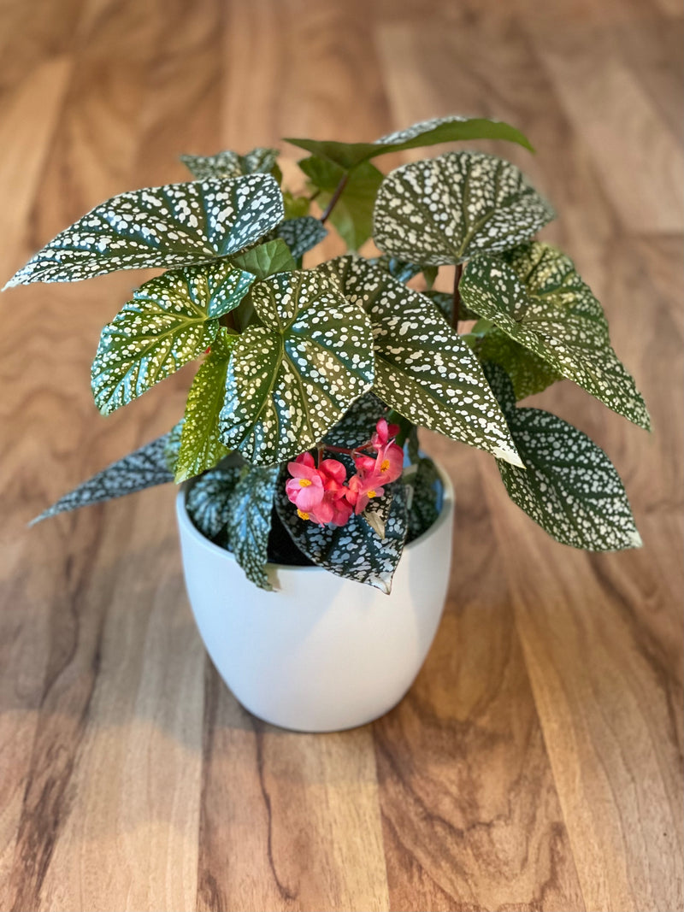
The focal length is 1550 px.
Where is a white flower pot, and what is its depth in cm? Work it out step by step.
Pixel: (318, 629)
Edges: (201, 632), (436, 626)
Apparent size = sqrt((436 - 201)**2 + (632 - 626)**2) = 235 px
True size ~ 13.3 cm
Distance = focal length * true size / apparent size = 1550 * 13.3 / 235 = 87.7 cm
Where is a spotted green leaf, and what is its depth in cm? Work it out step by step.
Pixel: (159, 229)
Edges: (5, 286), (282, 196)
Apparent size = sqrt((282 - 5)**2 + (286 - 196)**2) = 291 px
True size ~ 14.4 cm
Distance = focal length * true size / apparent size = 1550 * 14.4 / 291 = 76.7 cm
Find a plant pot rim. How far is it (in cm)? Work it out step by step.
Pixel: (294, 567)
Edges: (190, 534), (450, 513)
Apparent size = sqrt((450 - 190)**2 + (534 - 513)**2) = 261 px
True size ~ 14.8 cm
Distance = focal length * true size / apparent size = 1550 * 14.8 / 261 = 87.9 cm
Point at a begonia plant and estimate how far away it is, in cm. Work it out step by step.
Pixel: (350, 349)
Edges: (8, 285), (642, 403)
Apparent size = sqrt((642 - 8)**2 + (403 - 285)**2) = 645 px
True size ~ 32.9 cm
Distance = focal length * true size / apparent size = 1550 * 32.9 / 645 = 79.1 cm
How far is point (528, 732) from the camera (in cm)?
94.3
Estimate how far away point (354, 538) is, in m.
0.810
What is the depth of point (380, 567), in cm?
80.1
